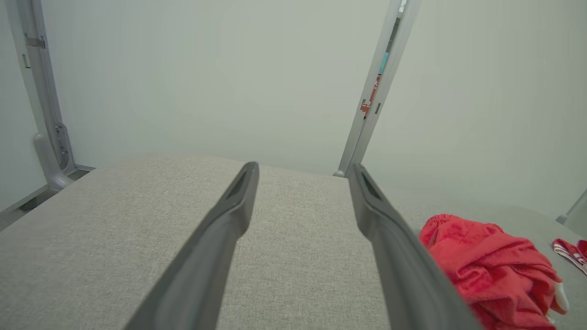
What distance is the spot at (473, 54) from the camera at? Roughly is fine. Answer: 636 mm
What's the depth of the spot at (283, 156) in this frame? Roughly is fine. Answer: 776 mm
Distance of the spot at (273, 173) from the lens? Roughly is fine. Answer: 441 mm
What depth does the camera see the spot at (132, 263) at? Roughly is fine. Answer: 226 mm
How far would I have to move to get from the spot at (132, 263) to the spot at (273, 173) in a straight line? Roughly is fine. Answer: 262 mm
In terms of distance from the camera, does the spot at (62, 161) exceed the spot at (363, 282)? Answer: Yes
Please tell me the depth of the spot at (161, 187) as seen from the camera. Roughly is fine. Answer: 343 mm
